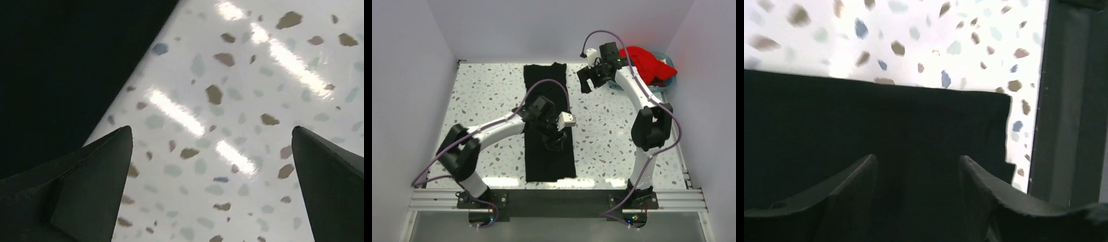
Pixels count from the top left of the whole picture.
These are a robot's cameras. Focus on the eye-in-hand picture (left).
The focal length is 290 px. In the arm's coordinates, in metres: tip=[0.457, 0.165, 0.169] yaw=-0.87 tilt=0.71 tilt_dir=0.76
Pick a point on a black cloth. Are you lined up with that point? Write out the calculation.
Black cloth: pixel (62, 14)
Where the gripper would land if lowered vertically: (222, 93)
Error right in the picture ≈ -0.155 m
Error up in the picture ≈ 0.078 m
Picture right, in the arm's axes = (cos(yaw), sin(yaw)) = (cos(-0.87), sin(-0.87)) = (0.645, -0.764)
Picture up, in the arm's axes = (-sin(yaw), cos(yaw)) = (0.764, 0.645)
Move = error right * picture right + error up * picture up = -0.155 * (0.645, -0.764) + 0.078 * (0.764, 0.645) = (-0.040, 0.169) m
Target = tip + move = (0.457, 0.165) + (-0.040, 0.169) = (0.417, 0.334) m
Length of the move = sqrt((-0.040)^2 + 0.169^2) = 0.174 m
Lined up (within 0.02 m)? 0.174 >= 0.02, so no
